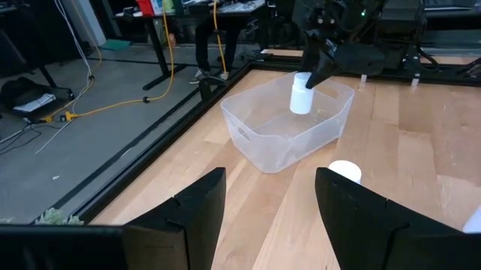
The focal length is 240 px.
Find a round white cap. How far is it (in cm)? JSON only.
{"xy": [343, 167], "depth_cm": 28.3}
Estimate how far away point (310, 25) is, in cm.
36.1
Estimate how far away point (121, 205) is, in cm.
36.2
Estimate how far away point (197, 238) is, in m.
0.07
